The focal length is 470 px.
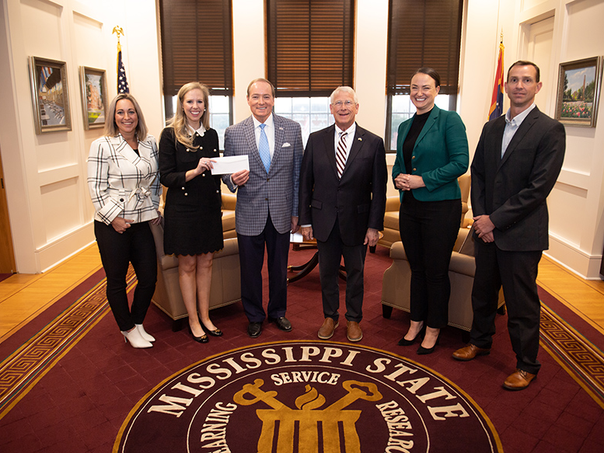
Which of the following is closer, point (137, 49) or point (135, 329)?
point (135, 329)

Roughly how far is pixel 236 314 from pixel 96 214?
1449mm

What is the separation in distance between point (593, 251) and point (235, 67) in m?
5.40

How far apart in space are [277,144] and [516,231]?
1.69 m

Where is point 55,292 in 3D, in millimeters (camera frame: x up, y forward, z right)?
(-650, 4653, -2424)

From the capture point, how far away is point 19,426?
2.58 m

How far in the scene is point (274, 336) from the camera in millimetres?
3596

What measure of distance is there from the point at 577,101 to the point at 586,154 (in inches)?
23.1

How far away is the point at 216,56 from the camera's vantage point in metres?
7.24

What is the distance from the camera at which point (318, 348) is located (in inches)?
134

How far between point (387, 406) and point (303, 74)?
5.72 metres

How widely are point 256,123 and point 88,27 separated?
4373mm

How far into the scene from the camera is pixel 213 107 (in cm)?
742

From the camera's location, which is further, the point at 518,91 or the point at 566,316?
the point at 566,316

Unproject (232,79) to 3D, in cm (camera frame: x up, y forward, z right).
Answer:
(227, 728, -107)

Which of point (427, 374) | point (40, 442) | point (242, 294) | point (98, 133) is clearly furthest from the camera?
point (98, 133)

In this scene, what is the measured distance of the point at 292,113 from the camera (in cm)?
755

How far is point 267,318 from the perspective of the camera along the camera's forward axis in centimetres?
382

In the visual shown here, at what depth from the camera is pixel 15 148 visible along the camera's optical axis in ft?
16.3

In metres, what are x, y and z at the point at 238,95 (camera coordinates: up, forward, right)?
(2.03, 7.29, -0.99)

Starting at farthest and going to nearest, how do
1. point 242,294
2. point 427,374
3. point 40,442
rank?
1. point 242,294
2. point 427,374
3. point 40,442

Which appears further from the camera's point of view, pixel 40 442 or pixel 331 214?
pixel 331 214

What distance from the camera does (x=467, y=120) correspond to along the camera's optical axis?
718cm
